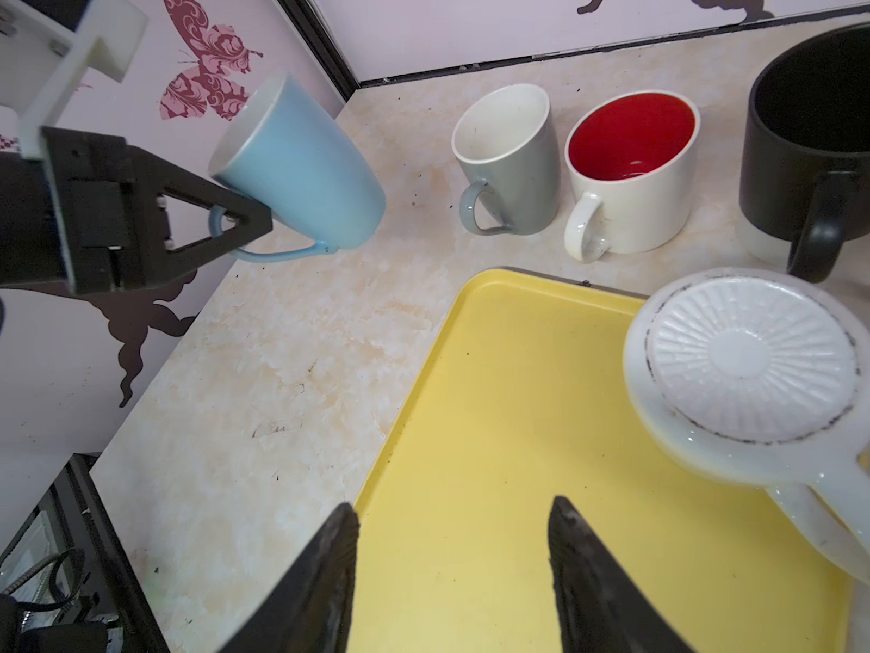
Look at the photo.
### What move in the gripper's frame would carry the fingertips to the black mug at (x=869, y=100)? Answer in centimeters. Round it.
24 cm right / 9 cm up / 17 cm forward

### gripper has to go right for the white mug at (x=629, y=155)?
yes

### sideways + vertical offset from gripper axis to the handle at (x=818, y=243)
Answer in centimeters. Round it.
18 cm right / 4 cm up

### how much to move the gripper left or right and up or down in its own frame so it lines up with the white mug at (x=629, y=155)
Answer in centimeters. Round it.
15 cm right / 6 cm up

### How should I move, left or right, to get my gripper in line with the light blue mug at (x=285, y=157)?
left

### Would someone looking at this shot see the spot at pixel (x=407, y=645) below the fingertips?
yes

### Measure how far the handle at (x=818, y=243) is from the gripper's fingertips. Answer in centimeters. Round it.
21 cm

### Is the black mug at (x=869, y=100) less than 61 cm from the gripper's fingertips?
yes

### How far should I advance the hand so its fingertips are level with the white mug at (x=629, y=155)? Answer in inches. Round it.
10 in

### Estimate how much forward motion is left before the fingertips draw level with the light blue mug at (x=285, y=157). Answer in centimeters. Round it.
18 cm

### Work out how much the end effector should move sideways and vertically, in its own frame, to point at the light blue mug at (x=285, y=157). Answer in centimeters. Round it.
10 cm left / 6 cm up

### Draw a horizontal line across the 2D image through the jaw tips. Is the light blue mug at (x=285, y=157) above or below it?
above

